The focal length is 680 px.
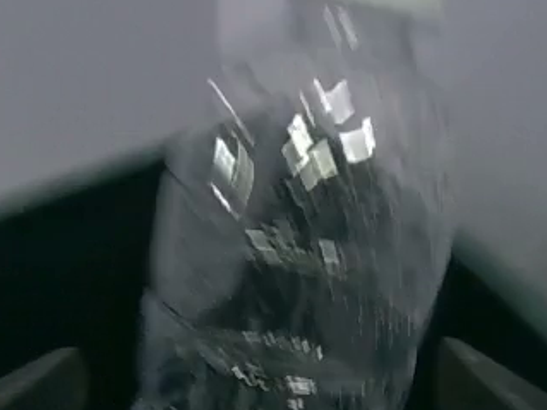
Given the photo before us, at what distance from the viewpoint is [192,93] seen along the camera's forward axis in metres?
0.542

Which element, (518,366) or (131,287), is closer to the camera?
(518,366)

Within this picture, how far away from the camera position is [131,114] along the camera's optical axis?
1.722ft

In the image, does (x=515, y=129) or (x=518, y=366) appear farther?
(x=515, y=129)

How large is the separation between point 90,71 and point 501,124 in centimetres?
28.4

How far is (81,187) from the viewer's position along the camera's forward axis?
307mm

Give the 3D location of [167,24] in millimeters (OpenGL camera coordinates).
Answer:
(-75, 126, -494)

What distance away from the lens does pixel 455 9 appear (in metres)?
0.342

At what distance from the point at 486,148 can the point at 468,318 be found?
0.325ft

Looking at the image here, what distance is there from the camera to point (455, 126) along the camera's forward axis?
1.214 feet

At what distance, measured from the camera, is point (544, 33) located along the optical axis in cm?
30.5

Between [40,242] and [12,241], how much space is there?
0.013m

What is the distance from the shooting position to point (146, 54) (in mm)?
500

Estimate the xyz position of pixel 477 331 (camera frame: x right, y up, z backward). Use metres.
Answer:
(0.093, -0.058, -0.302)

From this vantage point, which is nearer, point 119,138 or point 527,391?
point 527,391

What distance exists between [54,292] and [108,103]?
21.5 cm

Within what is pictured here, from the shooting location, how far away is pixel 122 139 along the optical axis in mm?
535

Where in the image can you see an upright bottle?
[297, 234]
